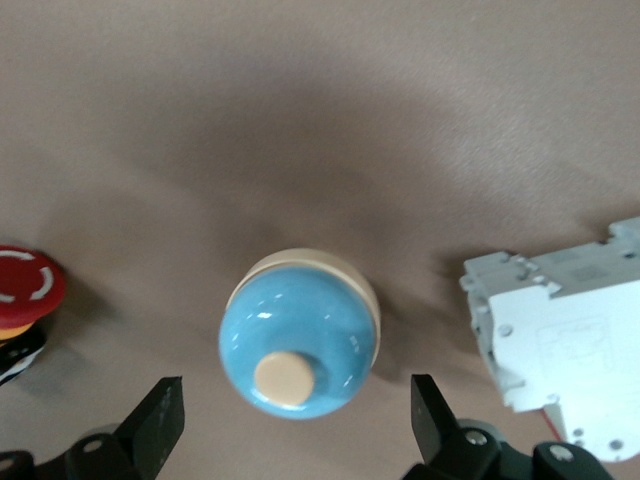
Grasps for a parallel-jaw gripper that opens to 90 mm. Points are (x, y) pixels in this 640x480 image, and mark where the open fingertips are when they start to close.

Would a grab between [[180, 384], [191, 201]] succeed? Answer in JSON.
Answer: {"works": false, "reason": "misses"}

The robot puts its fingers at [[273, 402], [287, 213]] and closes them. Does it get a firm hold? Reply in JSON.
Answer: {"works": true}

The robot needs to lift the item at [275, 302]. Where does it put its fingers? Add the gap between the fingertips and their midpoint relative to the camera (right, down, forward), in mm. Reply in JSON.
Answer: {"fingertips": [[207, 282], [398, 358]], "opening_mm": 79, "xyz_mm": [-8, 30, 148]}

